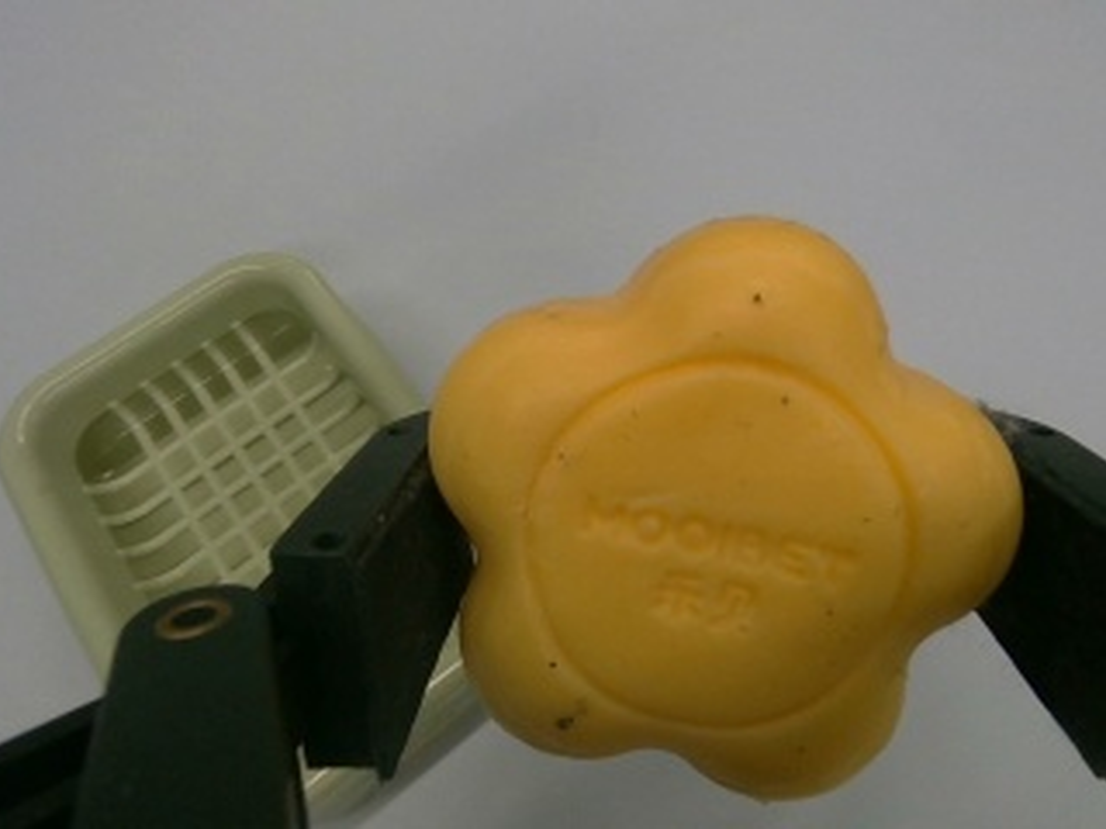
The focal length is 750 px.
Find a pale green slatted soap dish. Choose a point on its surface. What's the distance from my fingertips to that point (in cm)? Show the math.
Where the fingertips would meet: at (693, 464), depth ≈ 11.4 cm
Pale green slatted soap dish: at (177, 440), depth ≈ 19.0 cm
Ahead = object depth − fingertip depth = 19.0 − 11.4 = 7.6 cm
Right of the fingertips ≈ -12.5 cm
Down from the fingertips ≈ -0.1 cm
Total distance = √(ahead² + right² + down²) = √(7.6² + (-12.5)² + (-0.1)²) = 14.6 cm
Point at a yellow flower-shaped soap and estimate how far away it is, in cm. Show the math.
Pixel: (734, 492)
Opposite edges: (612, 295), (841, 779)
Size in pixels = √((841 − 612)² + (779 − 295)²) = 535 px
Physical size ≈ 5.2 cm
Depth = focal length × physical size / size in pixels = 750 × 5.2 / 535 = 7.3 cm
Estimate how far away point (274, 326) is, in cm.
19.8
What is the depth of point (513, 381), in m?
0.069
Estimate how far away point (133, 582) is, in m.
0.174
